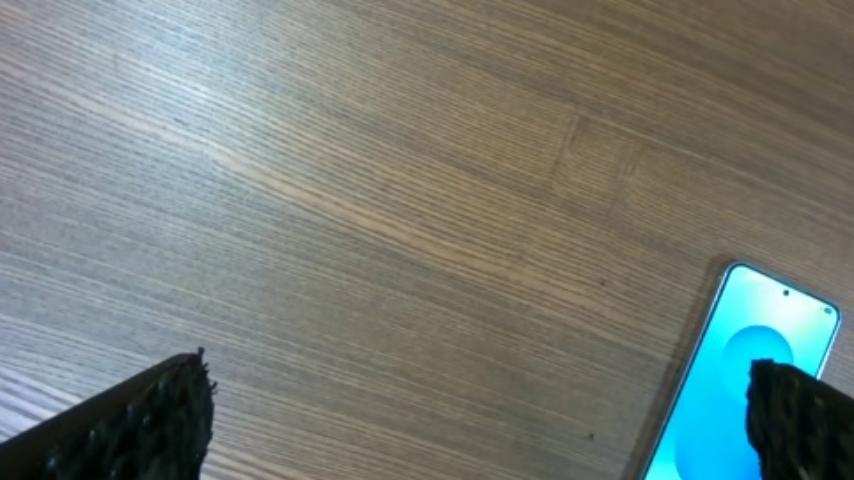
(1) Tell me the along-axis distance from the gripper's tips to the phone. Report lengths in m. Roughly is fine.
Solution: 0.17 m.
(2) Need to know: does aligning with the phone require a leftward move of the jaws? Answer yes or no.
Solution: No.
